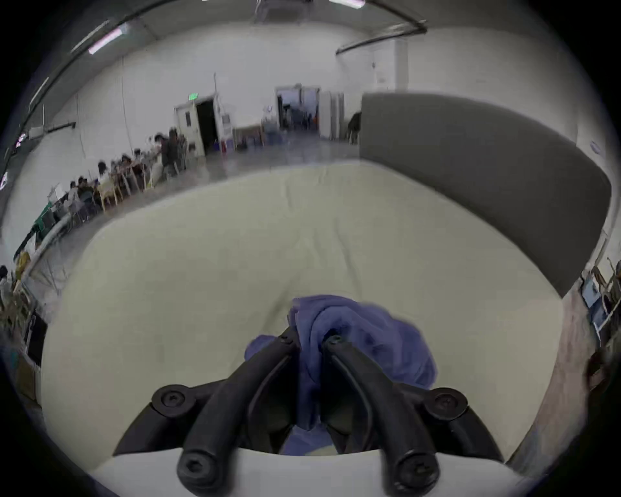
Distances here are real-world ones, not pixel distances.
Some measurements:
distance the spot at 256,174 to the spot at 221,97: 6436 mm
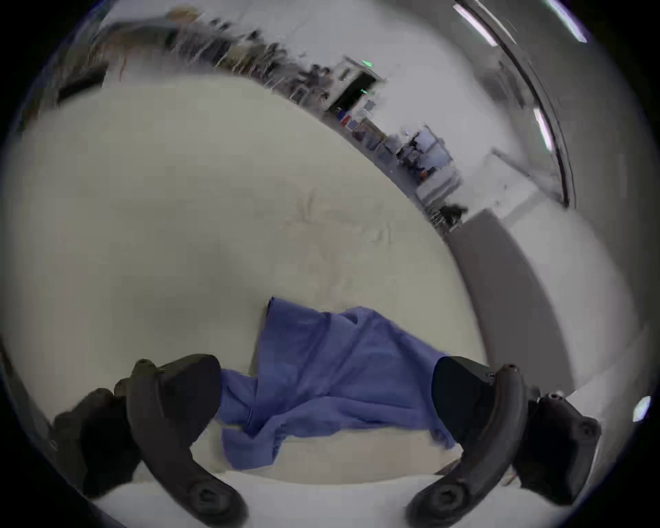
distance the spot at 487,300 to the spot at 310,346: 1235 mm
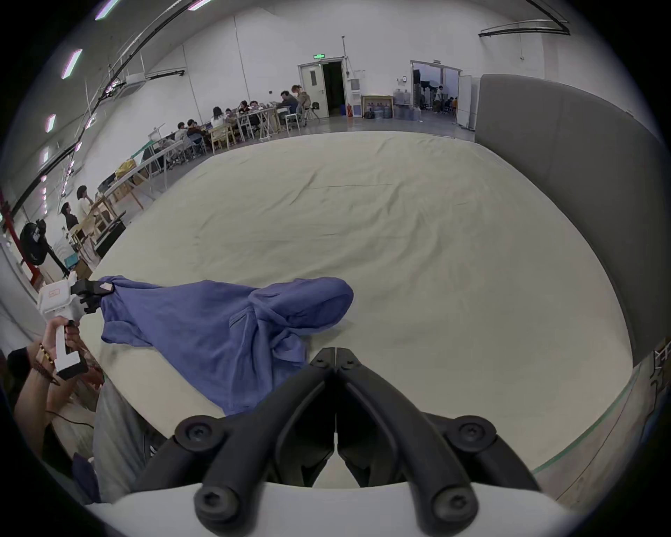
distance the spot at 303,121 to the spot at 260,320: 5994 mm
